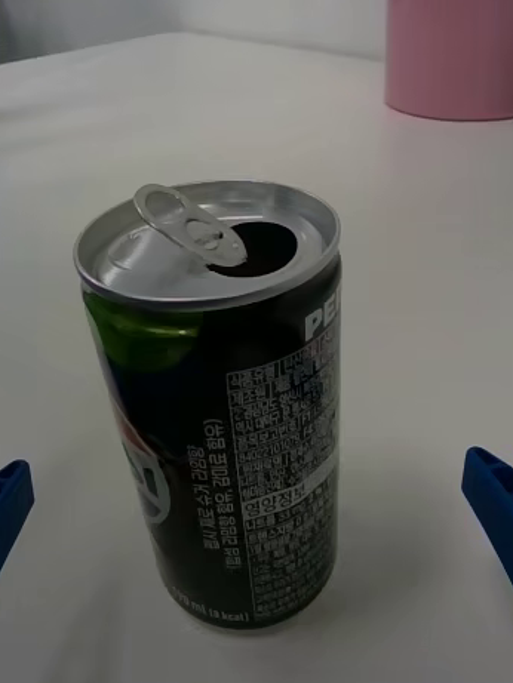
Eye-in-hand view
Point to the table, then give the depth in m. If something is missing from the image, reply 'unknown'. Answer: column 73, row 140, 0.521 meters
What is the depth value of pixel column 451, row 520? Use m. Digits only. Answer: 0.177
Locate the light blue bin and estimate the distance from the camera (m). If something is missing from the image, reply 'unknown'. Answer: unknown
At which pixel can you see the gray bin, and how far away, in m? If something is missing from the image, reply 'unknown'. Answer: unknown
